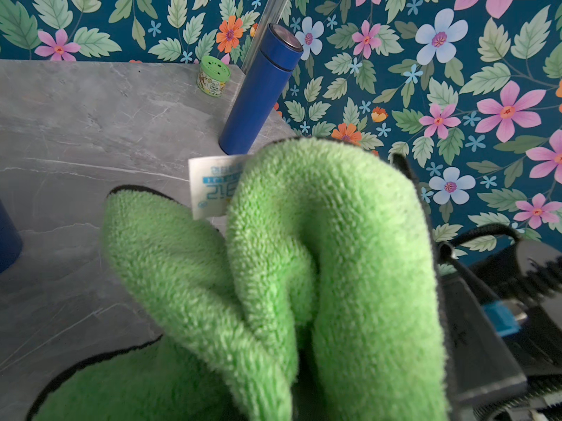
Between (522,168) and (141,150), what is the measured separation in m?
0.694

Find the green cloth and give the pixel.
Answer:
(316, 255)

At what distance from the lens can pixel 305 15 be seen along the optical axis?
1.967ft

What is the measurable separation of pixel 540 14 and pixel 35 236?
30.17 inches

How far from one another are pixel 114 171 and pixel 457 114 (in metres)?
0.635

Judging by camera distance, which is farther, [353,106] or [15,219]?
[353,106]

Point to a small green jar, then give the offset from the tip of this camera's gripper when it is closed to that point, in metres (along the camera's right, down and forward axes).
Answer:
(213, 75), offset (-0.149, -0.329, 0.424)

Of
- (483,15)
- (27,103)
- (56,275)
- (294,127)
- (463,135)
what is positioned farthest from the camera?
(294,127)

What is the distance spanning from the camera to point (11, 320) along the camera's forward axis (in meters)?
0.216

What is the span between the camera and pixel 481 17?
42.3 cm

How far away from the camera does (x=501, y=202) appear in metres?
0.496

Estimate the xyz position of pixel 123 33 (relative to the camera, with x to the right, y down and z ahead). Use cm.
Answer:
(-29.8, -31.5, 44.3)

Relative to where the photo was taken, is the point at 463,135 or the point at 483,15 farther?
the point at 463,135

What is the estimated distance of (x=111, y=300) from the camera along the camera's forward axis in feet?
0.859

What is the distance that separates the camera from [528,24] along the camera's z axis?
395mm

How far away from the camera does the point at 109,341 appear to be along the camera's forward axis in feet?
0.799

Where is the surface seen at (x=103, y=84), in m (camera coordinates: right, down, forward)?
(-0.308, -0.206, 0.406)

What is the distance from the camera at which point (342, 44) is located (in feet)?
1.880

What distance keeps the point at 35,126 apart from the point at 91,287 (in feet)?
0.754
